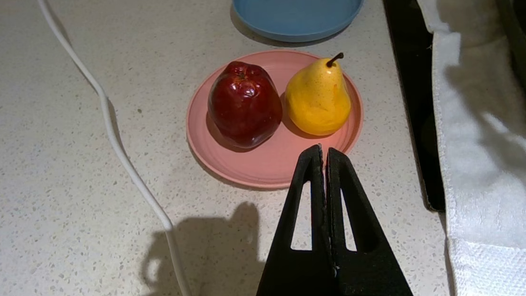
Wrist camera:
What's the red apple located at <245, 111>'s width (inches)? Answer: It's about 2.7 in across.
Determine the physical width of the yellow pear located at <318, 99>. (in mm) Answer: 65 mm or so.
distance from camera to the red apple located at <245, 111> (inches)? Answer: Estimated at 11.2 in.
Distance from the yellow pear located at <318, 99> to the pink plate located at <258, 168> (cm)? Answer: ~9.5 cm
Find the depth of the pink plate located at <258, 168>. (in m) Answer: The pink plate located at <258, 168> sits about 0.332 m away.
